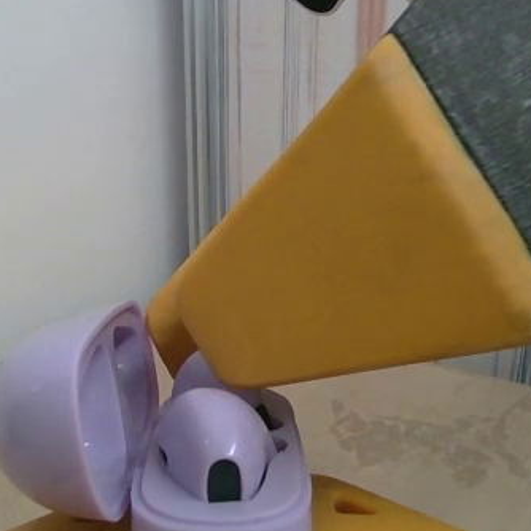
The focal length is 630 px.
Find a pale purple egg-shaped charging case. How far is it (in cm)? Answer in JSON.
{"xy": [72, 410], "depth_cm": 6.6}
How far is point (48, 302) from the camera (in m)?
0.85
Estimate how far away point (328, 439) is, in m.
0.60
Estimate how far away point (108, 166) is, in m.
0.89
